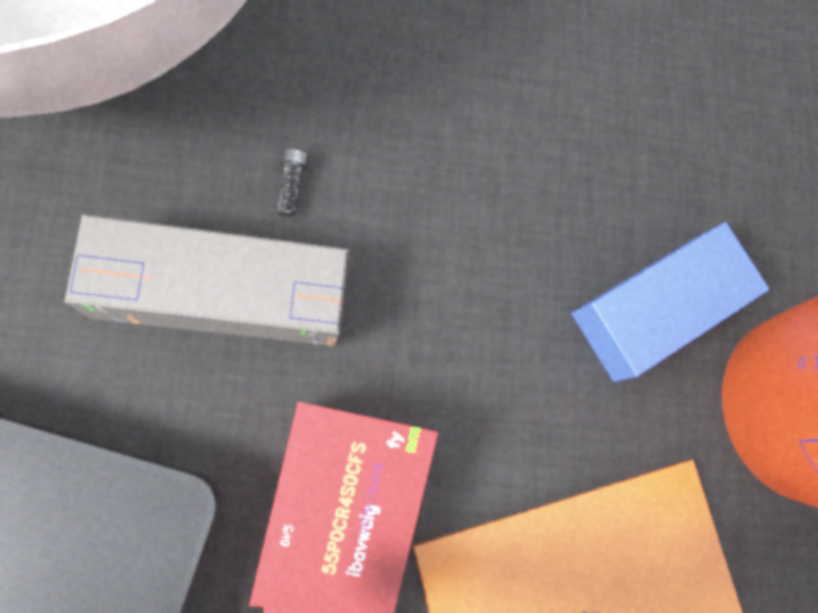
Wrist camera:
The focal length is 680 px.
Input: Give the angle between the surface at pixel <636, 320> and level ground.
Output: 0°.
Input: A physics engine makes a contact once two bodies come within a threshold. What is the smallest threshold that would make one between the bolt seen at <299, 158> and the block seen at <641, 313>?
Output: 103 mm.
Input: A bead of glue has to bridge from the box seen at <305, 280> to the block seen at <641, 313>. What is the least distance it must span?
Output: 83 mm.
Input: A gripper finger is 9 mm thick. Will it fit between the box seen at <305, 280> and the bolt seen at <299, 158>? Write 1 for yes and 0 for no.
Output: 1
